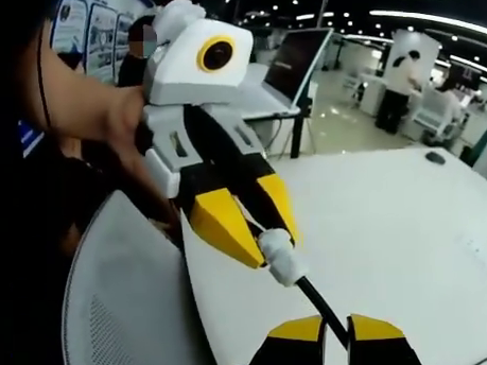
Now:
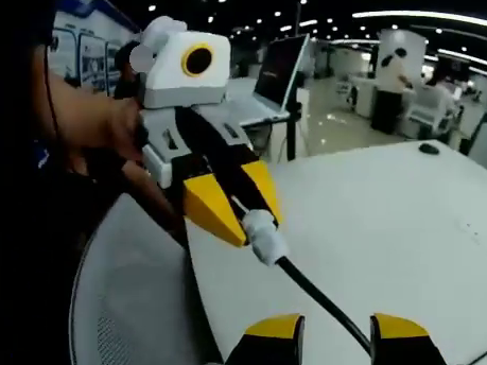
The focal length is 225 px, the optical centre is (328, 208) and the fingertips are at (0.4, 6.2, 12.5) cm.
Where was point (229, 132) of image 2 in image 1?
[242, 137]
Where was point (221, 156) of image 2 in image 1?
[234, 166]
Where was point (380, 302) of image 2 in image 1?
[369, 307]
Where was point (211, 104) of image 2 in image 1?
[224, 103]
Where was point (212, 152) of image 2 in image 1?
[224, 161]
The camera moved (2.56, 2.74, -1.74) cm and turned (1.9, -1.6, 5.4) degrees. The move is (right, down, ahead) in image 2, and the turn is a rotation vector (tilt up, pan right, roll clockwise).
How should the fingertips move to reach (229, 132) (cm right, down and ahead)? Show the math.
In image 1: (242, 137)
Lens distortion: too large to triangulate
Depth by eye ~ 15.6 cm
Right of the camera ~ -7.7 cm
Down from the camera ~ -5.9 cm
From the fingertips = (right, down, depth) - fingertips = (-7.7, -5.9, 15.6) - (0.4, 6.2, 12.5) = (-8.1, -12.1, 3.1) cm
If I closed now, would that point be between the fingertips? no
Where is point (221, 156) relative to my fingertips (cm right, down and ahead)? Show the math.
In image 1: (234, 166)
Lens distortion: too large to triangulate
Depth by eye ~ 14.9 cm
Right of the camera ~ -7.9 cm
Down from the camera ~ -3.8 cm
From the fingertips = (right, down, depth) - fingertips = (-7.9, -3.8, 14.9) - (0.4, 6.2, 12.5) = (-8.3, -10.0, 2.4) cm
If I closed now, would that point be between the fingertips? no
